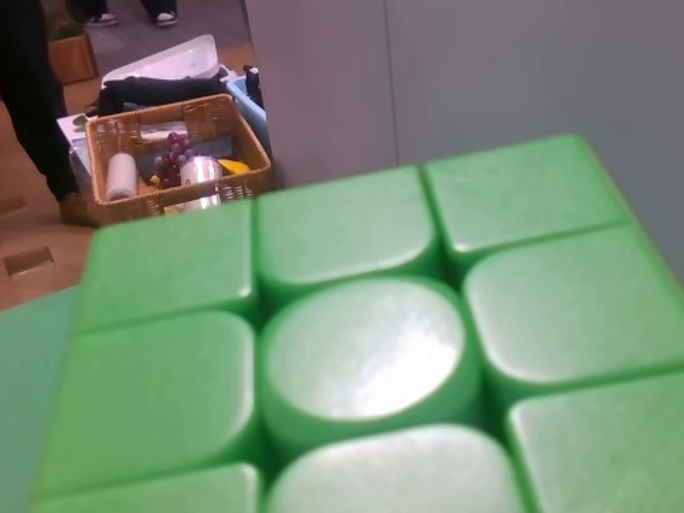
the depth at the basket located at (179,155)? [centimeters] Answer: ~133.5 cm
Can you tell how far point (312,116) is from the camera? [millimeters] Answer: ~951 mm
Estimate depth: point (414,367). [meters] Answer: ~0.085 m
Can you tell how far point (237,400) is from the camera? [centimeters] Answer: ~8.7 cm
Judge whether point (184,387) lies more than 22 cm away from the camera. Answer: No
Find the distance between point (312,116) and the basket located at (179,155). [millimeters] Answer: ~441 mm
